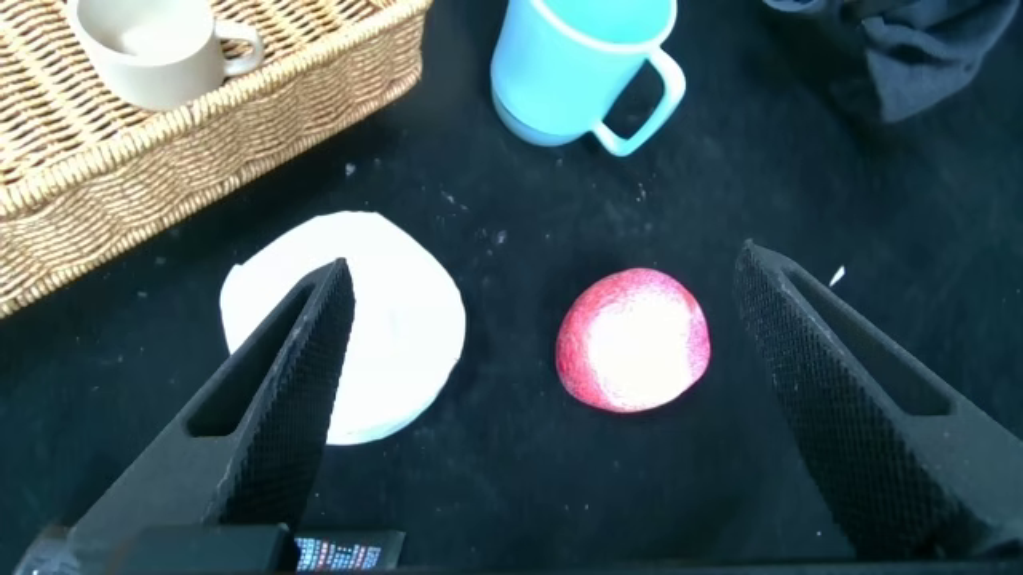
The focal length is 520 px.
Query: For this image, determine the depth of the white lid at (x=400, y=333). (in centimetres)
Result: The depth is 23.1 centimetres.
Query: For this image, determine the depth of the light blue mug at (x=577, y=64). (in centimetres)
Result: The depth is 24.0 centimetres.
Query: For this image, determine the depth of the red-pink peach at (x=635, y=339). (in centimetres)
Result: The depth is 22.5 centimetres.
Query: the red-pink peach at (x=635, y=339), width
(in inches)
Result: It measures about 2.9 inches.
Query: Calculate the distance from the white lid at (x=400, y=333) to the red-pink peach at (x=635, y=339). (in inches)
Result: Just about 4.1 inches.
